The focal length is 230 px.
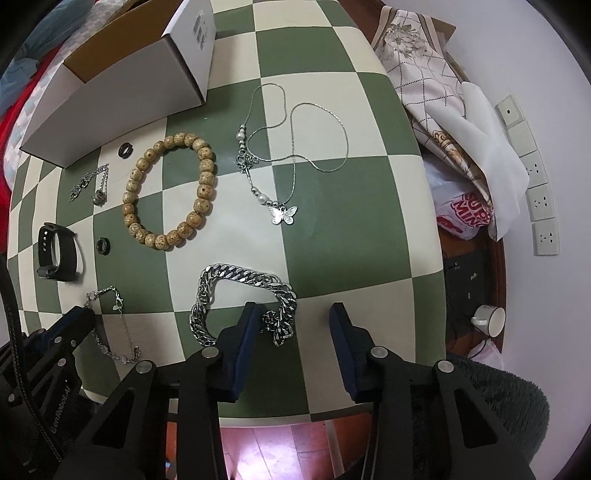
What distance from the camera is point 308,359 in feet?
0.415

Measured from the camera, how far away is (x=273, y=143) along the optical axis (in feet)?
0.433

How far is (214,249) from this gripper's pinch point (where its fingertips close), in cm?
6.1

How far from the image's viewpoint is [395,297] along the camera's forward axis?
12.8cm

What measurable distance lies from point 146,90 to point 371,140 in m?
0.156

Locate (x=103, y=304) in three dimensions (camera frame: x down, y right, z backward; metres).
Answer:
(0.041, -0.149, -0.127)

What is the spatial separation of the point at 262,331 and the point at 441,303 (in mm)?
119

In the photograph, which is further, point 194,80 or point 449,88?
point 449,88

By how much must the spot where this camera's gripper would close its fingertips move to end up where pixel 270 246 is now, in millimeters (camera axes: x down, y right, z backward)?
(-39, -15, 0)

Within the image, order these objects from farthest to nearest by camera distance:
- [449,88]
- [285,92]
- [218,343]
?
[449,88], [285,92], [218,343]

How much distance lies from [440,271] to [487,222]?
17.28 inches

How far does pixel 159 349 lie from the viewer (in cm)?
12.6

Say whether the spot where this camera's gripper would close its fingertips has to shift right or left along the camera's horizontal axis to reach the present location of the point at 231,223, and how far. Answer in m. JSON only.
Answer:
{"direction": "left", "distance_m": 0.038}

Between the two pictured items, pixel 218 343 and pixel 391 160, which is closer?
pixel 218 343

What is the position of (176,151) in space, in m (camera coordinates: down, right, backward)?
(-0.069, -0.081, -0.132)

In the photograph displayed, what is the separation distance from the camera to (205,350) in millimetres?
77

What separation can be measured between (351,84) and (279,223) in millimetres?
123

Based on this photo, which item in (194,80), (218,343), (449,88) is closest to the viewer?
(218,343)

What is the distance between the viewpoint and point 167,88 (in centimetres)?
10.4

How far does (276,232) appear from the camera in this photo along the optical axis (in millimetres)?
130

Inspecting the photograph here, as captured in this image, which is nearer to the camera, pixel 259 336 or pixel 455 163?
pixel 259 336

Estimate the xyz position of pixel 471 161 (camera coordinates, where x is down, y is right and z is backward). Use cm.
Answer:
(-18.5, 36.6, -33.6)

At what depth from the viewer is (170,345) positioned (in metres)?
0.127

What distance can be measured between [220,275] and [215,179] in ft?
0.194

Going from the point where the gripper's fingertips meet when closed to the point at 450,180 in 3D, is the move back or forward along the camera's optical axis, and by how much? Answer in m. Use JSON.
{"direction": "forward", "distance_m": 0.309}

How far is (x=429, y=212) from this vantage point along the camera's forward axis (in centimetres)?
13.1

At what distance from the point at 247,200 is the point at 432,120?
492mm
